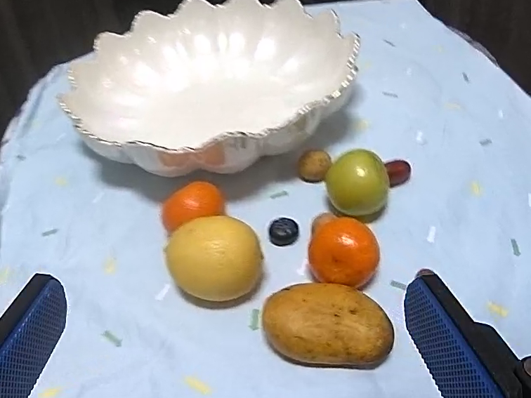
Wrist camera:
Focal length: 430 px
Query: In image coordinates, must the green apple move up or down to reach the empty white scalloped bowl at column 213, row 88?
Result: up
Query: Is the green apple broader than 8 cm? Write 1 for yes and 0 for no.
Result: 0
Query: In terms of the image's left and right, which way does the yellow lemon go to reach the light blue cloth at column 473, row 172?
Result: right
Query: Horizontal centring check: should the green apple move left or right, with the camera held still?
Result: left
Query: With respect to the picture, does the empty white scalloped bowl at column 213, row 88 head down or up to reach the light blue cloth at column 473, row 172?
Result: down
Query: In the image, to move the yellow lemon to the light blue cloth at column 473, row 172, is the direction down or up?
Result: up
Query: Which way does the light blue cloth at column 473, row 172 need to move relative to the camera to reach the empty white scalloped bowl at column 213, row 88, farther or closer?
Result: farther
